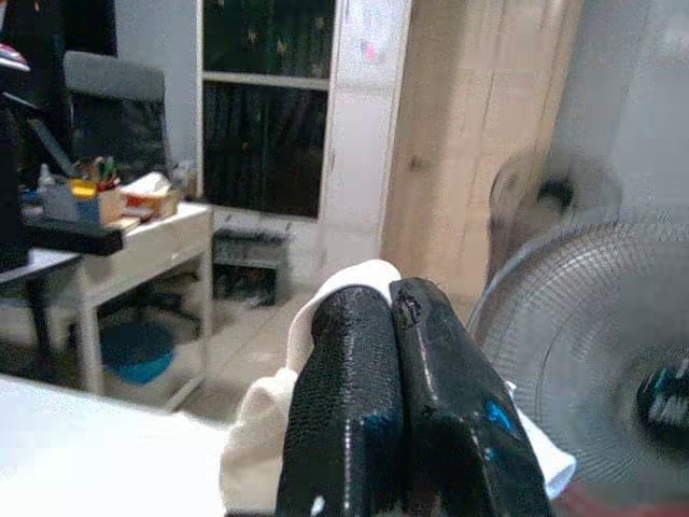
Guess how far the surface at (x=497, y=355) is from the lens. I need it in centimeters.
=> 53.8 centimeters.
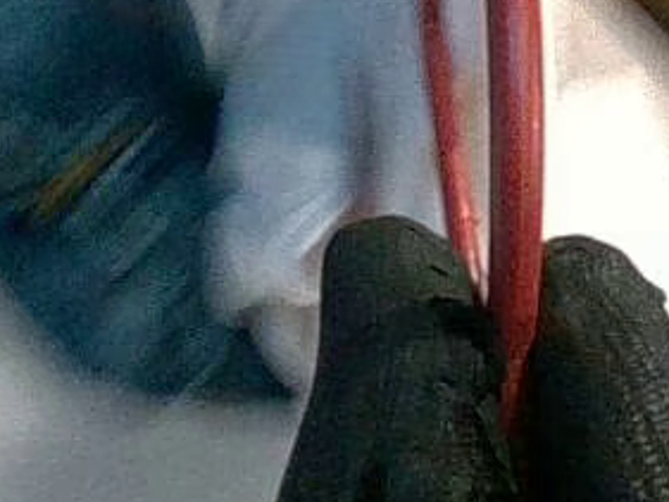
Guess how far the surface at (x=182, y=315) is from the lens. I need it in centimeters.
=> 27.3 centimeters.
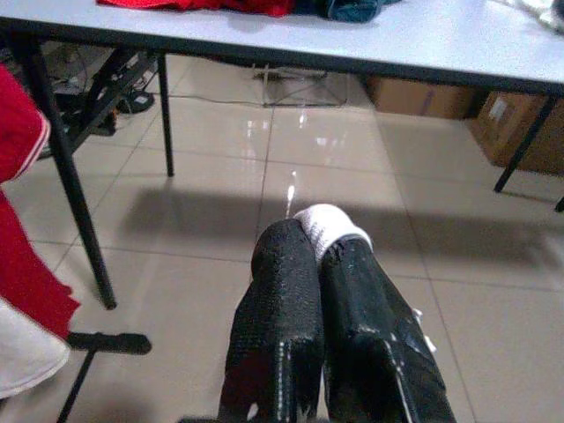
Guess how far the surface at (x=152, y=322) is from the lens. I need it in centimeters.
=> 89.7 centimeters.
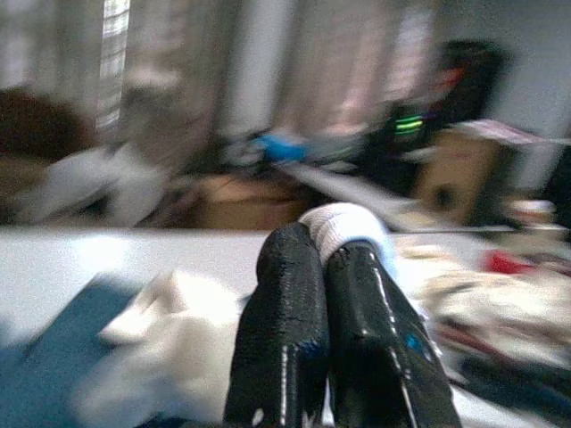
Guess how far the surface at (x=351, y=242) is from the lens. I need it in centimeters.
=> 8.2 centimeters.
